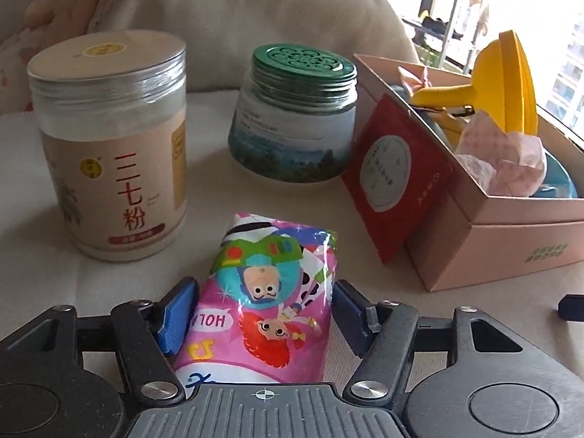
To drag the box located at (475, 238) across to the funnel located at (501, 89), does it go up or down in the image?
Up.
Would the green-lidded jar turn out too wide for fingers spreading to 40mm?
Yes.
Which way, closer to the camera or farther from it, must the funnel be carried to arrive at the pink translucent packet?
Closer.
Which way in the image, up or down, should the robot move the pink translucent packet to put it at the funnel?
Up.
